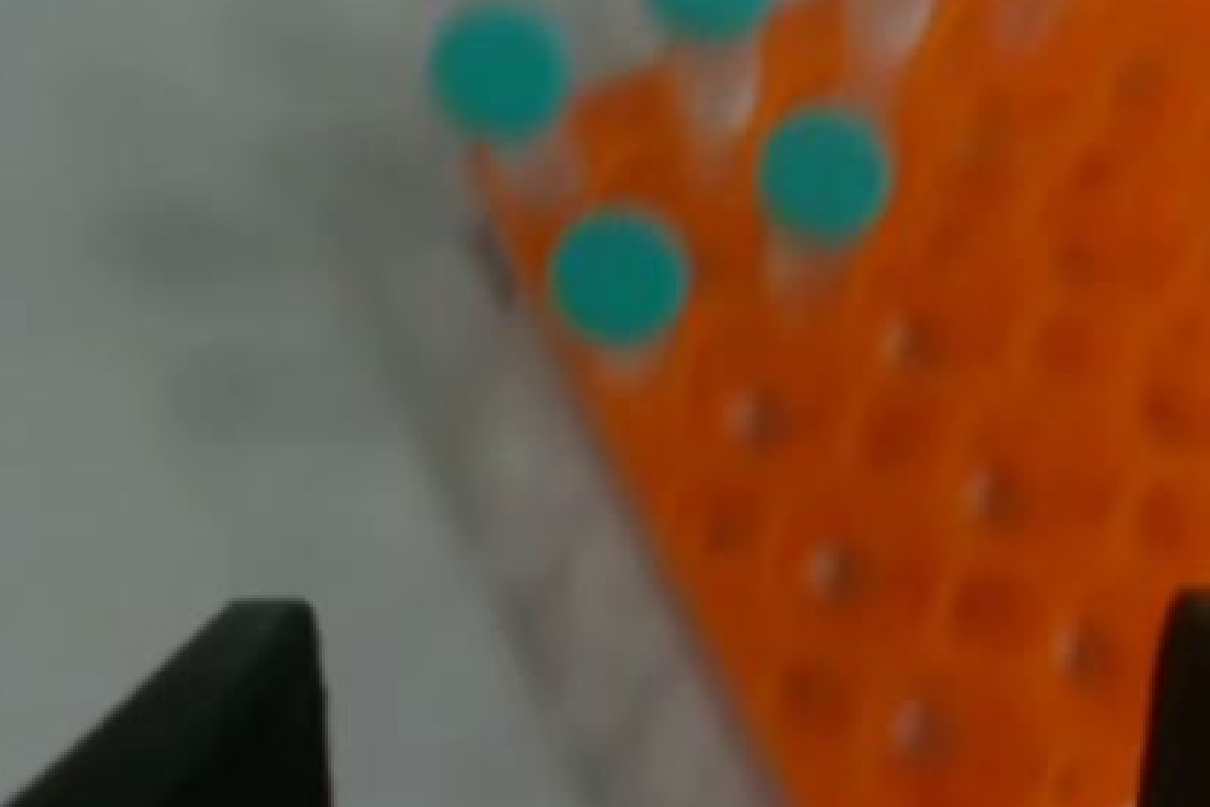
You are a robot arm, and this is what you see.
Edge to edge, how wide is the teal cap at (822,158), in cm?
2.1 cm
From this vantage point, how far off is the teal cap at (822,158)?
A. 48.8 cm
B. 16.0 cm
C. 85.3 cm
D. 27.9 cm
D. 27.9 cm
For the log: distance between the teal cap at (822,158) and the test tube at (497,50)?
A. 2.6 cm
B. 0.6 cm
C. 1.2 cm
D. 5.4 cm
D. 5.4 cm
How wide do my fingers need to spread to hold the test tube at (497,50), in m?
0.019 m
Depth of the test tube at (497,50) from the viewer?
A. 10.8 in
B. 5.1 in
A. 10.8 in
